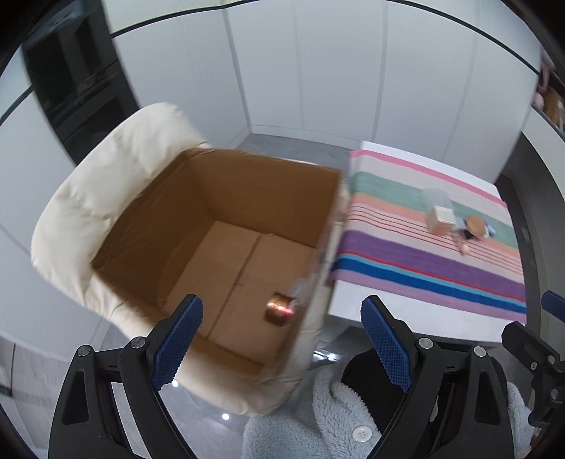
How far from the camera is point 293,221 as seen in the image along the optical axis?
42.0 centimetres

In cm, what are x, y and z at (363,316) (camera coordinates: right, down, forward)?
(4.5, 4.2, 10.7)

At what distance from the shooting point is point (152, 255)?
1.212ft

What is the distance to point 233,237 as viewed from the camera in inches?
19.60

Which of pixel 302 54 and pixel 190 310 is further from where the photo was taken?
pixel 302 54

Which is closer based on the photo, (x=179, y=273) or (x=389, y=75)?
(x=179, y=273)

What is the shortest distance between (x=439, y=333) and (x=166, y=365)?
16.96 inches

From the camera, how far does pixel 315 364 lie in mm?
749

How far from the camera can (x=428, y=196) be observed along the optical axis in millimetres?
436

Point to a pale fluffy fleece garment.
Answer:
(318, 417)

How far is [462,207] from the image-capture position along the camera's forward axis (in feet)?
1.44

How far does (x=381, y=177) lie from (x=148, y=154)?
58.6 cm

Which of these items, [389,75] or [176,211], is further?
[389,75]

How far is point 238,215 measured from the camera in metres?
0.48

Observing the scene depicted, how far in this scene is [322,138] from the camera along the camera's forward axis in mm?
1336

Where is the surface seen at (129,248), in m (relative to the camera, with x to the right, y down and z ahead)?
(-0.262, 0.016, 0.310)

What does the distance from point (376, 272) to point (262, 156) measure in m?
0.29

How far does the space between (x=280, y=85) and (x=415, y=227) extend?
1195 mm

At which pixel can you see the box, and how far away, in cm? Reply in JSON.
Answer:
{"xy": [226, 226], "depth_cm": 51.9}

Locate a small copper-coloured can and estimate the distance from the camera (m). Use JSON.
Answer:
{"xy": [279, 309], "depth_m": 0.350}
